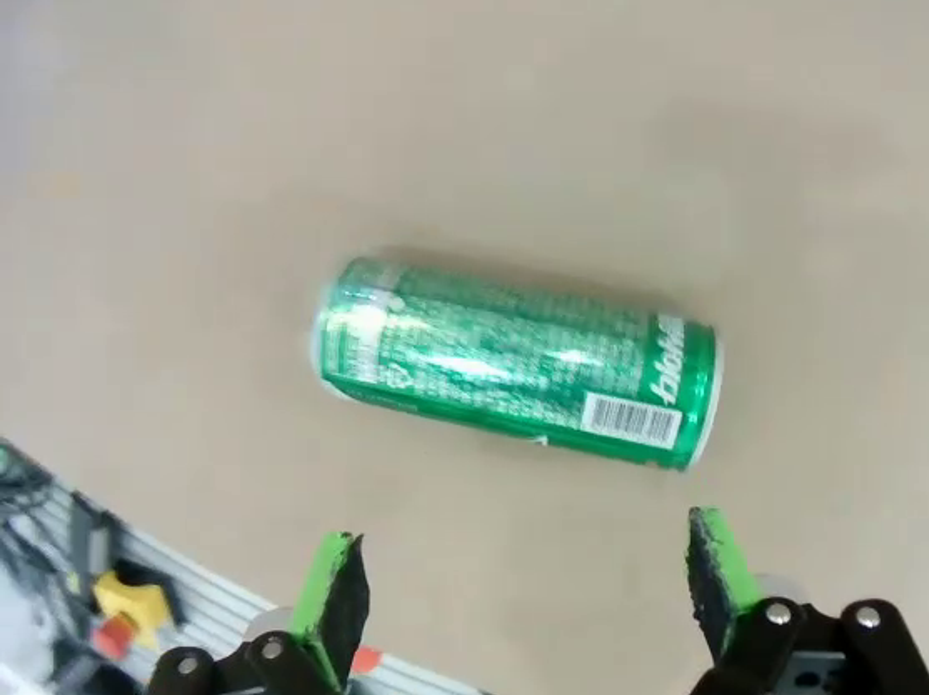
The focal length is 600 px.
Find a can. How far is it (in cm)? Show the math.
Location: (519, 364)
Edge pixels: (317, 315), (715, 399)
Size in the image = sqrt((715 - 317)^2 + (399 - 315)^2) = 407 px
Actual size: about 13.1 cm
Distance = focal length * actual size / size in the image = 600 * 13.1 / 407 = 19.3 cm
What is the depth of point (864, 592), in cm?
25.3
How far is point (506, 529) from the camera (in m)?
0.27
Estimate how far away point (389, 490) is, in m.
0.27
